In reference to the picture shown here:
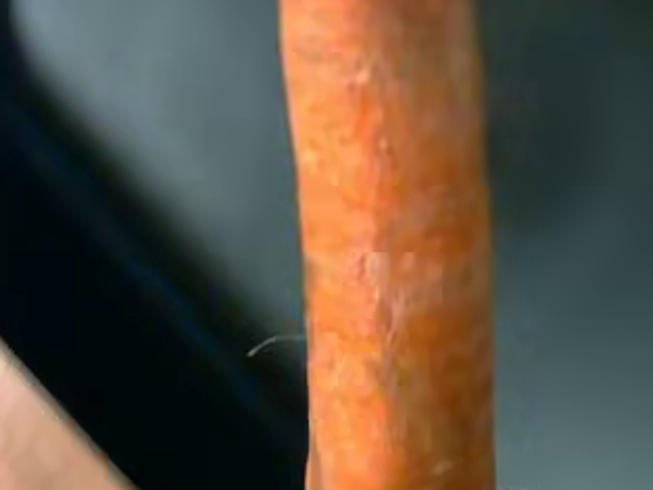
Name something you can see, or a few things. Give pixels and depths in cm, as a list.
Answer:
- orange carrot scrap (391, 315): 7.4 cm

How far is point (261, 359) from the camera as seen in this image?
0.186 meters

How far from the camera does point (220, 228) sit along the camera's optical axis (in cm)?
18.5

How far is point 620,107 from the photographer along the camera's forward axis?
13.9 centimetres

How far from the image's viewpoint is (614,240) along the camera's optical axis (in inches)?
5.66

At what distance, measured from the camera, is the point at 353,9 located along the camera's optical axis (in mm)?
74

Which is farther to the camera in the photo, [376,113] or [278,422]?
[278,422]

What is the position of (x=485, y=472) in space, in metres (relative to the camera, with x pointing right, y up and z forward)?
(0.019, -0.027, 0.076)

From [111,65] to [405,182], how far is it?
14.0 centimetres

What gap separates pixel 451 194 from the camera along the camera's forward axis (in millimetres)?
75

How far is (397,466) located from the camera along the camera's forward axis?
0.243ft

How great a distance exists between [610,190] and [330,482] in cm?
9.8

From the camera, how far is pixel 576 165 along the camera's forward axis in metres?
0.145

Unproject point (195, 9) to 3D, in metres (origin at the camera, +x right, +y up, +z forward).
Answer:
(-0.032, 0.059, 0.179)

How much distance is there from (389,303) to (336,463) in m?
0.020

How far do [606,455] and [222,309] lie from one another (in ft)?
0.348

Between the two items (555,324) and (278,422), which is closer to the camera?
(555,324)

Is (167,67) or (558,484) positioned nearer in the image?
(558,484)
